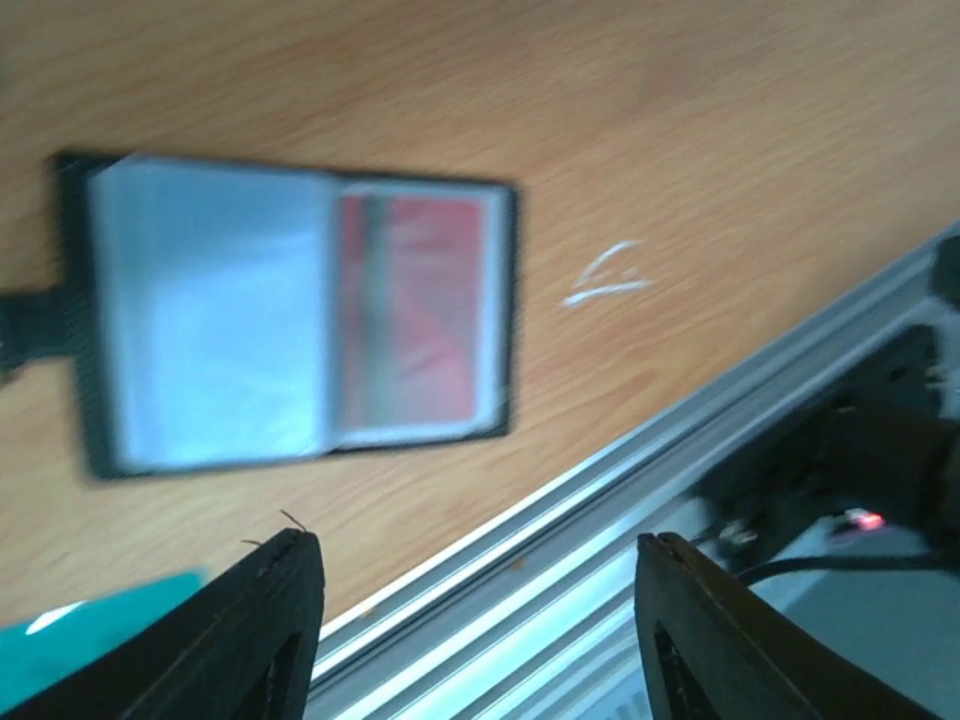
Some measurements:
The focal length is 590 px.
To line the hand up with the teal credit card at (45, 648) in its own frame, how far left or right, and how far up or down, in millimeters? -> 144 mm left; 100 mm down
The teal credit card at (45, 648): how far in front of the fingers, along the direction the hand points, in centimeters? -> ~5.8 cm
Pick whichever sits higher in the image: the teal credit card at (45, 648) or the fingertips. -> the fingertips
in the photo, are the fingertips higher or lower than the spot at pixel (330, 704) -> higher
